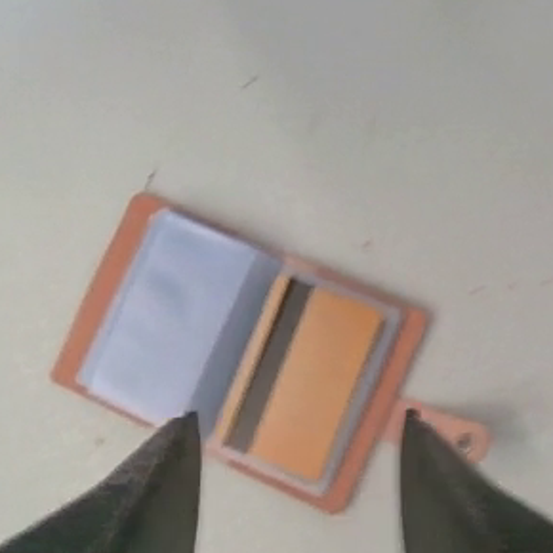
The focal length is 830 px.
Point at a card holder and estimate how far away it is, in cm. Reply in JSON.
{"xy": [229, 332], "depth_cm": 39.2}
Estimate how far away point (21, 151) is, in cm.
43.1
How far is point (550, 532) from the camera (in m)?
0.094
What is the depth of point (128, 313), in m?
0.400
